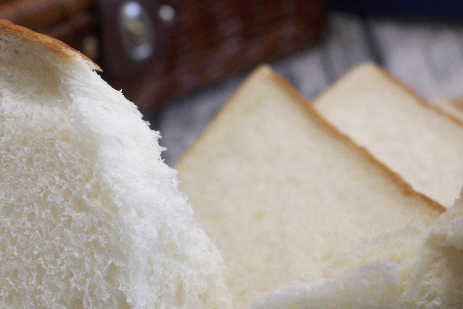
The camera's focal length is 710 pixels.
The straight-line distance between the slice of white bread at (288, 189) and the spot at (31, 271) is 108 mm.
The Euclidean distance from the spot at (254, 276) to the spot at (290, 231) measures 22 mm.
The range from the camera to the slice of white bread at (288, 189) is 268 mm.
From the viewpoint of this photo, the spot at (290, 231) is 253 mm away.
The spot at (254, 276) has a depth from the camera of 247 mm.
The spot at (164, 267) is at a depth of 201 mm.
